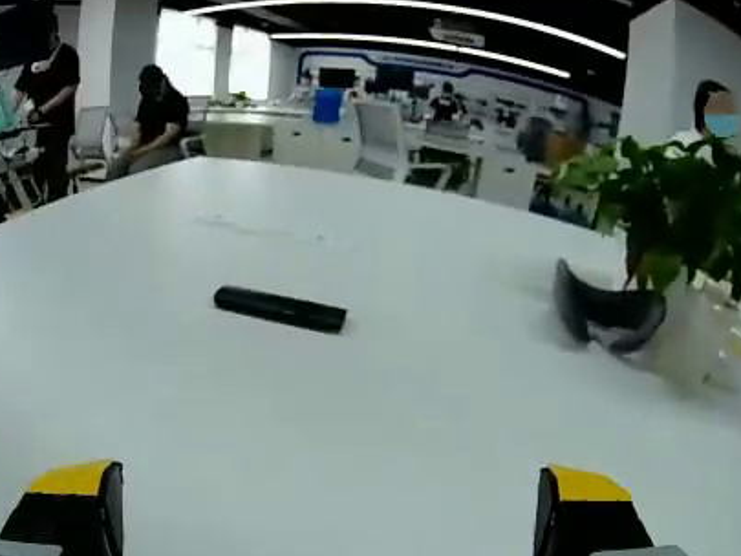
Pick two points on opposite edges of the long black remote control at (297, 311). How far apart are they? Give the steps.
True size ~ 14.9 cm
Edge pixels: (216, 294), (343, 322)
Size in the image = sqrt((343 - 216)**2 + (322 - 294)**2) = 130 px
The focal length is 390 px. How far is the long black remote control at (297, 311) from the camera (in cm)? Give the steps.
Distance = focal length * true size / size in the image = 390 * 14.9 / 130 = 44.7 cm
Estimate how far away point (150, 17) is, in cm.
310.4
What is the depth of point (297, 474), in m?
0.25
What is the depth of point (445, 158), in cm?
245.2
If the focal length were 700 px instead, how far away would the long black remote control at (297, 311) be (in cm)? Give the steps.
Distance = focal length * true size / size in the image = 700 * 14.9 / 130 = 80.2 cm
